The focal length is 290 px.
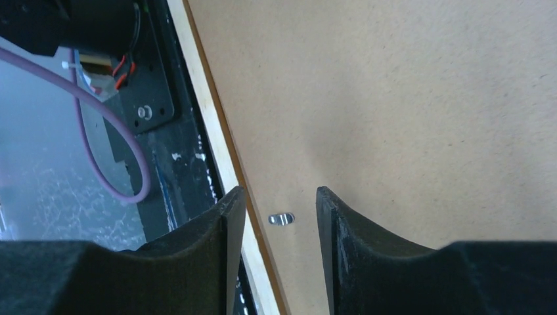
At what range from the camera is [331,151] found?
188mm

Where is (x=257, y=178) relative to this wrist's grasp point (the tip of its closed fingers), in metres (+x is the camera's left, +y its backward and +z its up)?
(0.019, -0.072, 0.003)

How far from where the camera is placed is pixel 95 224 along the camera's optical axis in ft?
1.15

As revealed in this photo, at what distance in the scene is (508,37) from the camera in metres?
0.14

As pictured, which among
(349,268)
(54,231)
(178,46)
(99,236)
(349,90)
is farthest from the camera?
(54,231)

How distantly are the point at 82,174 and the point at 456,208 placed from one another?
39.8 cm

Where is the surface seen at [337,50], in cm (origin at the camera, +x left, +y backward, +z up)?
(-3.4, -17.7, 7.0)

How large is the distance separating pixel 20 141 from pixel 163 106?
0.35 metres

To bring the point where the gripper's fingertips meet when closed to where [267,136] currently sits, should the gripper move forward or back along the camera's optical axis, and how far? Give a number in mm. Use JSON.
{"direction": "forward", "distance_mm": 62}

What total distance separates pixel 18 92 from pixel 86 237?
245 mm

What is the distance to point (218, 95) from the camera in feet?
0.75

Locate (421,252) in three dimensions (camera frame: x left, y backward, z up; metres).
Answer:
(-0.035, -0.071, -0.023)

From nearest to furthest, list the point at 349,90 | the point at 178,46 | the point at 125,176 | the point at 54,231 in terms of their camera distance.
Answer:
the point at 349,90
the point at 178,46
the point at 125,176
the point at 54,231

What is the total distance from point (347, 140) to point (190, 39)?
151mm

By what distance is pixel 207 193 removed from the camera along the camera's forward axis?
0.825ft

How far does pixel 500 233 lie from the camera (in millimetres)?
148

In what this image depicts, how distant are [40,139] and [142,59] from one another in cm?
26.5

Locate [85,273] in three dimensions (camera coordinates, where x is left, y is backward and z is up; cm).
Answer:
(2.5, -3.5, -1.4)

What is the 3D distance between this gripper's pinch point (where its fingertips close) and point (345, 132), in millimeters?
62

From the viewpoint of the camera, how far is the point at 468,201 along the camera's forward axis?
153 mm

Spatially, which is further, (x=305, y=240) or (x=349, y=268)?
(x=305, y=240)

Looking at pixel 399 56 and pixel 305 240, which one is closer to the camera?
pixel 399 56

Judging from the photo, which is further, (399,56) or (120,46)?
(120,46)

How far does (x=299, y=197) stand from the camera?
0.20 m

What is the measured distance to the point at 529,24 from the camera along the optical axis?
0.434 feet

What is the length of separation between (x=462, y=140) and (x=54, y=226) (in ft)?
1.69

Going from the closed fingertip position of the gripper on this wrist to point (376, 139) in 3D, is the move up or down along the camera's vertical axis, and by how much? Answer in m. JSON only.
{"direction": "up", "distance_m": 0.029}
